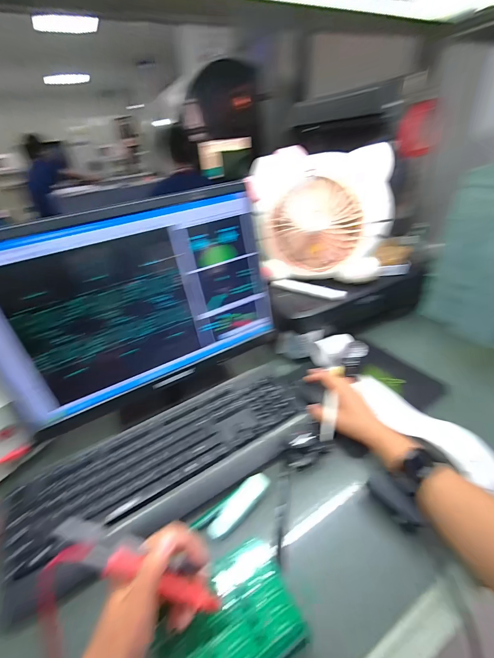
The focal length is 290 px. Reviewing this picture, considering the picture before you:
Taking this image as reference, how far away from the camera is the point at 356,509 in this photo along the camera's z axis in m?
0.359

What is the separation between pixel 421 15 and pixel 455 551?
74.5 centimetres

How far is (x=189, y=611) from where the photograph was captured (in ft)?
0.839

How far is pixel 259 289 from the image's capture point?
54.1 centimetres

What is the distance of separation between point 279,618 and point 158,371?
358 millimetres

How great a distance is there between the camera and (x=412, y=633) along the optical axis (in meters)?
0.280

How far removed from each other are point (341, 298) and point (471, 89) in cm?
173.8

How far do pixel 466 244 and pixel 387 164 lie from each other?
0.793ft

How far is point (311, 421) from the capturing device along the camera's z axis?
451 mm

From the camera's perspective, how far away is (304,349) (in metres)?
0.595

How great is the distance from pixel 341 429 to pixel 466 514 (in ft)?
0.542

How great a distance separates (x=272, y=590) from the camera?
0.296 meters

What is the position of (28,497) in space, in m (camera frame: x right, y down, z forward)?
(-0.294, 0.227, 0.385)

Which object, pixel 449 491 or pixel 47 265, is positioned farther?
pixel 47 265

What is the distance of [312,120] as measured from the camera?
213.1cm

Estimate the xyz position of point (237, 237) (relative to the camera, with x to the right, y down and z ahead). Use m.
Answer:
(-0.016, -0.154, 0.481)

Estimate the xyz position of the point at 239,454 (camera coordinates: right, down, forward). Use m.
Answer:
(-0.011, 0.184, 0.419)

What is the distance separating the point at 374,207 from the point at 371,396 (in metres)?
0.358

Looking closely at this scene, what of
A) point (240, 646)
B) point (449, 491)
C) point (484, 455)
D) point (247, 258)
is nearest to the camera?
point (240, 646)

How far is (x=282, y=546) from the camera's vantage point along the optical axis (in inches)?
13.66

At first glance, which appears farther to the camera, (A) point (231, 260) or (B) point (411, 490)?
(A) point (231, 260)

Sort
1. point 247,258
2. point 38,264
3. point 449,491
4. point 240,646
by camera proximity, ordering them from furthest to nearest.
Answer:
point 38,264, point 247,258, point 449,491, point 240,646

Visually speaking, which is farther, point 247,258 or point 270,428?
point 247,258
